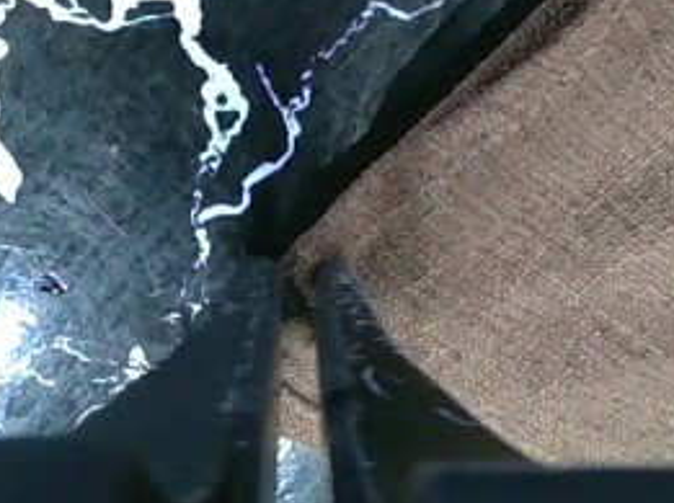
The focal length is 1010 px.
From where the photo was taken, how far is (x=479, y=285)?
0.510 feet

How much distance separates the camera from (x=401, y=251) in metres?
0.150

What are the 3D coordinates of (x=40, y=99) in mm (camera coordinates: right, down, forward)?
(-40, -20, 132)

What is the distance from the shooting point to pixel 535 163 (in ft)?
0.469

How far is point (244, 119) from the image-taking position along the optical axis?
137 millimetres

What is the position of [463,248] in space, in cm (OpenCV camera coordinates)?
(1.9, -0.1, 15.1)

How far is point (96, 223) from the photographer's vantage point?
14.5 centimetres

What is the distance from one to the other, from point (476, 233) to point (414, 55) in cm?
3.0

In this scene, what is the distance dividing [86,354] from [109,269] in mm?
18

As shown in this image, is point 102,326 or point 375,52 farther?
point 102,326

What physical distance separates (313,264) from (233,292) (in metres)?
0.020

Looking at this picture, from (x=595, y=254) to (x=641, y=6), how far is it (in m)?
0.040

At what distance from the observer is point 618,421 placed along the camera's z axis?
0.580 ft

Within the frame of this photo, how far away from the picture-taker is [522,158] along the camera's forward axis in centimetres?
14.2

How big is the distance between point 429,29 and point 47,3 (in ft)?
0.162

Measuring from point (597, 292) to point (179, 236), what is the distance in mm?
65

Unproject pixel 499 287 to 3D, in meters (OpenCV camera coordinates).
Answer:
(0.025, 0.005, 0.156)

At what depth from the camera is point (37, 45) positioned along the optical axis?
12.8 cm

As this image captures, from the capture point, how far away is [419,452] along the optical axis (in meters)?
0.084
